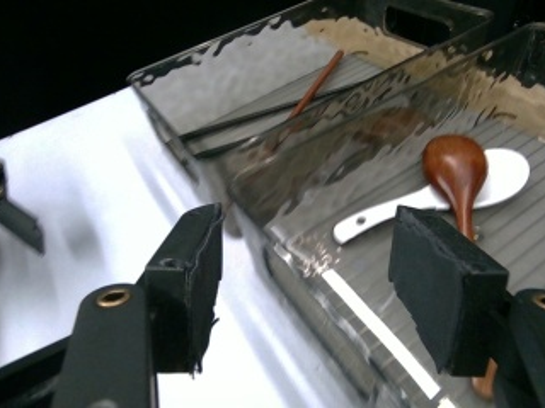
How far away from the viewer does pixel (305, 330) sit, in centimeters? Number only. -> 20.0
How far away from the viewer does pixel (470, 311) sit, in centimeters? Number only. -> 7.1
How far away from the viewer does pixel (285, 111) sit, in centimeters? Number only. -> 36.8
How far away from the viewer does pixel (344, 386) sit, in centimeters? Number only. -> 18.3
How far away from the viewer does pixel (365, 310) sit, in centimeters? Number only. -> 21.8
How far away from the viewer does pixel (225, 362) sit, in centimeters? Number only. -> 21.0
